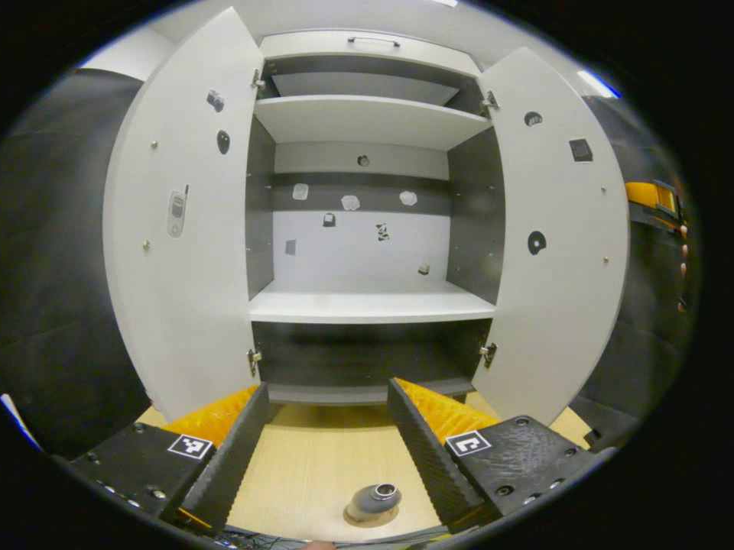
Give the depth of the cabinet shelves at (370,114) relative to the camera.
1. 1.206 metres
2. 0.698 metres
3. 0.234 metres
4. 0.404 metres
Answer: 4.
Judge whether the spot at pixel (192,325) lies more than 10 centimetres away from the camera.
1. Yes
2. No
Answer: 1.
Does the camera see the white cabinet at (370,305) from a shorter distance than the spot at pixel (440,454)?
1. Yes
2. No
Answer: 2.
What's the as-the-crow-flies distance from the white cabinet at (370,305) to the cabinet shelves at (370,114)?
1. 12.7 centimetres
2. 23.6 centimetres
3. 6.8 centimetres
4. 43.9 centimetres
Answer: 4.
